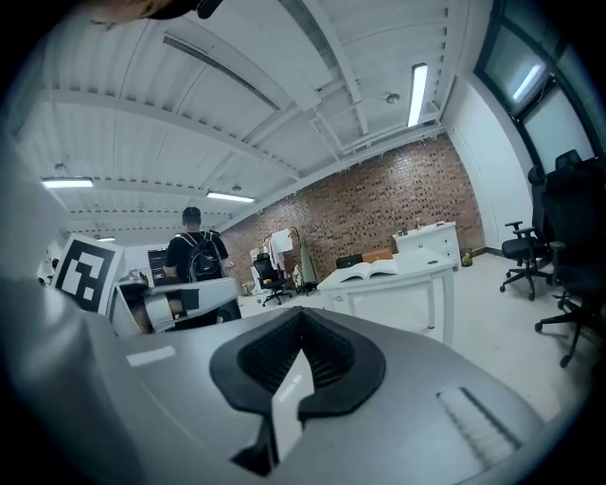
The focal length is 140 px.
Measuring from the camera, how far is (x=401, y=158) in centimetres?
223.0

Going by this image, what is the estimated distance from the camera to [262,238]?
4.09 metres

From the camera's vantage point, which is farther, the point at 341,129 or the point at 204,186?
the point at 204,186

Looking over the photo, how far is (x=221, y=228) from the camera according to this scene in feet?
17.21

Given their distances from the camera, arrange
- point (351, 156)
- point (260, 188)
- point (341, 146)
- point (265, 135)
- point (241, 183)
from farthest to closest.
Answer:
point (260, 188) > point (241, 183) > point (351, 156) > point (341, 146) > point (265, 135)

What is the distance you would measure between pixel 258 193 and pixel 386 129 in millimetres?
3425

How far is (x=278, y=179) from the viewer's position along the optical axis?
345.7 centimetres

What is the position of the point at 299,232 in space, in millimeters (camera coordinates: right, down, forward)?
(-96, -116, 3459)

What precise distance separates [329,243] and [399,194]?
67.50 inches

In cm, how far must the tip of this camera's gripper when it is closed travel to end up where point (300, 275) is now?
288.5

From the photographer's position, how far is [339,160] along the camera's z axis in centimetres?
256.9

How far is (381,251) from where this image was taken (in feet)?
3.55

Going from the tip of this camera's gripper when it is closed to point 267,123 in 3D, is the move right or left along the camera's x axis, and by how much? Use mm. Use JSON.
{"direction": "left", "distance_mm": 514}

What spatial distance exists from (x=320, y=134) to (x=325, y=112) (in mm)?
404

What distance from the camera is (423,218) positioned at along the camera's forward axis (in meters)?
2.13

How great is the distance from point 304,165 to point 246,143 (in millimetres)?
1487

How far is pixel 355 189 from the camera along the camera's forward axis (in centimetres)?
274.2

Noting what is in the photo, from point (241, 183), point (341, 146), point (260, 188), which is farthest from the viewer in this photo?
point (260, 188)

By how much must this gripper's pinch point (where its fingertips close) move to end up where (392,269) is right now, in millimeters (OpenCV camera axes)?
(480, 119, 573)

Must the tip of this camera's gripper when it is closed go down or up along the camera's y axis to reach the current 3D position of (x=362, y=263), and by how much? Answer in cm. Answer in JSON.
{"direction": "down", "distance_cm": 14.0}

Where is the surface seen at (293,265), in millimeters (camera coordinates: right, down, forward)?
(-269, 725, 3585)

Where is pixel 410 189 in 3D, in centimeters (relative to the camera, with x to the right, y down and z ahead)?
(198.0, -87.8, 221.7)

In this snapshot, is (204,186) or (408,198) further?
(204,186)

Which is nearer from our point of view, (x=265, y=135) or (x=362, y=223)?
(x=265, y=135)

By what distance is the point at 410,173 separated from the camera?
218.5 centimetres

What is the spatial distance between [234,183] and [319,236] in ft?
7.68

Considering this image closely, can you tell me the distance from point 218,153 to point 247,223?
2.62 metres
